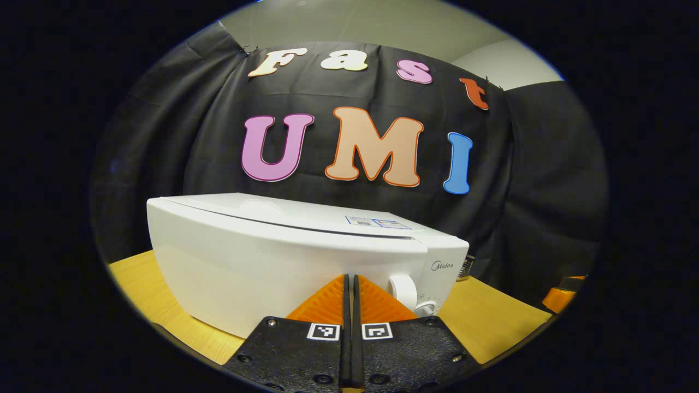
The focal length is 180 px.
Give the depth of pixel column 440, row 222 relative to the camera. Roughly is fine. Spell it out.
Six hundred twenty-eight millimetres
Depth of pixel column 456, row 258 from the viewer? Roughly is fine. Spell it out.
One hundred fifty-seven millimetres
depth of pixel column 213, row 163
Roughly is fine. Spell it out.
Five hundred sixty-seven millimetres
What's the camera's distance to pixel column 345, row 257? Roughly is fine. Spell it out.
One hundred forty millimetres
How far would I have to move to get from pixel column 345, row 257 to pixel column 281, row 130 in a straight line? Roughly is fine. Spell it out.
Five hundred ninety-two millimetres
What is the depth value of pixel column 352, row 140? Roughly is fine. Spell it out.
Five hundred fifty-two millimetres
